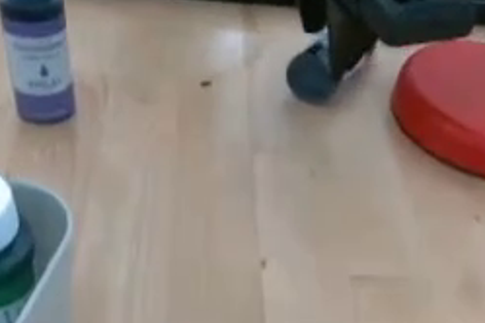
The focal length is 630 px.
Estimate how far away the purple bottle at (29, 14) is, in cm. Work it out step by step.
True size ≈ 3.3 cm
Opposite edges: (0, 18), (64, 10)
Size in the image = √((64 - 0)² + (18 - 10)²) = 64 px
Depth = focal length · true size / size in the image = 630 · 3.3 / 64 = 32.5 cm
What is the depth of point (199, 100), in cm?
42.1
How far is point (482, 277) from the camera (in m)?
0.339
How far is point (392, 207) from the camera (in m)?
0.369
